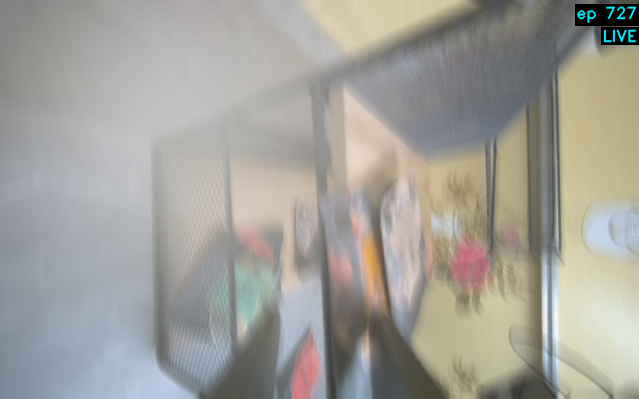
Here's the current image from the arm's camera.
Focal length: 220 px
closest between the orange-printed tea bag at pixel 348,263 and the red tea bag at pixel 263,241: The orange-printed tea bag.
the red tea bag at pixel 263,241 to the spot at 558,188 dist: 70.8 centimeters.
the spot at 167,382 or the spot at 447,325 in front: The spot at 167,382.
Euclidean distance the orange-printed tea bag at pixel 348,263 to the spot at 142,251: 16.7 centimeters.
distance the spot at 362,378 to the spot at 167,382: 18.0 centimeters.
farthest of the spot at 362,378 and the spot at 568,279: The spot at 568,279.
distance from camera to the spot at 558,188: 54.0 centimeters.
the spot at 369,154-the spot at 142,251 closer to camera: The spot at 369,154.
